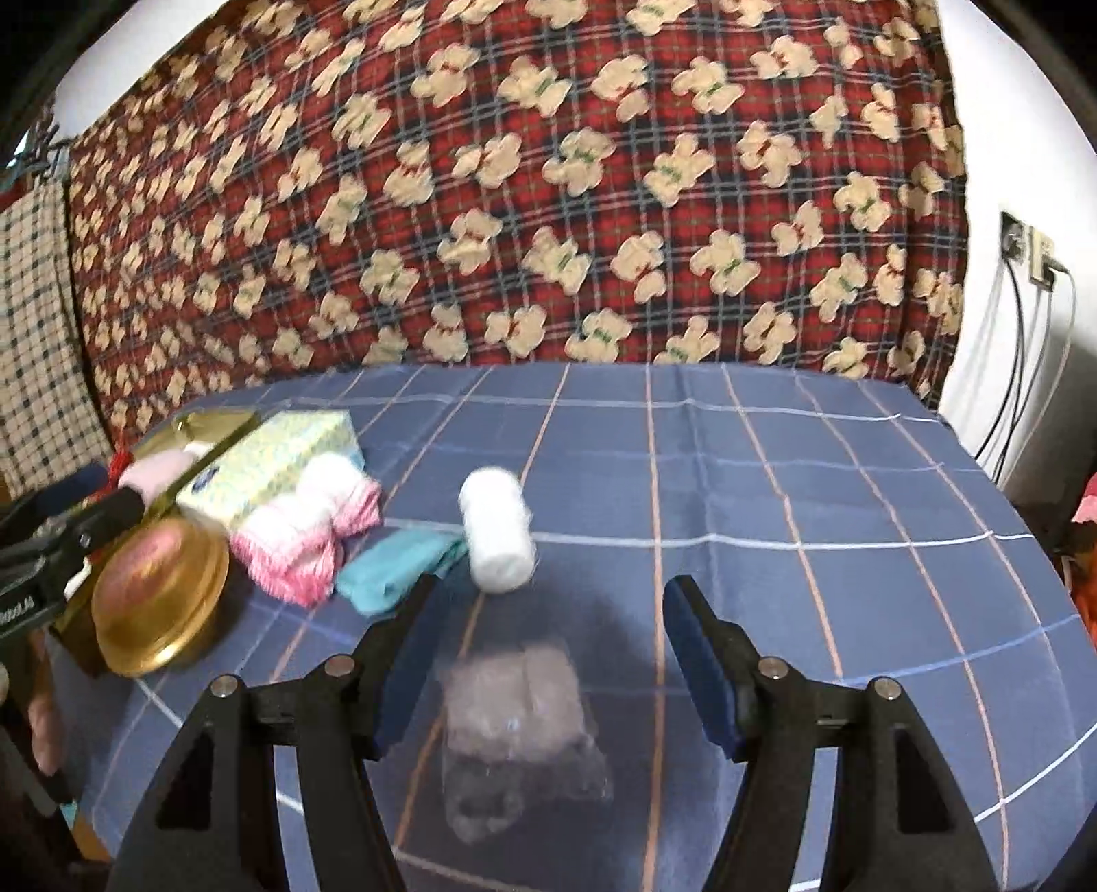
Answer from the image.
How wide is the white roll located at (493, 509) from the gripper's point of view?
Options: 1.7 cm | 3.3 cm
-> 3.3 cm
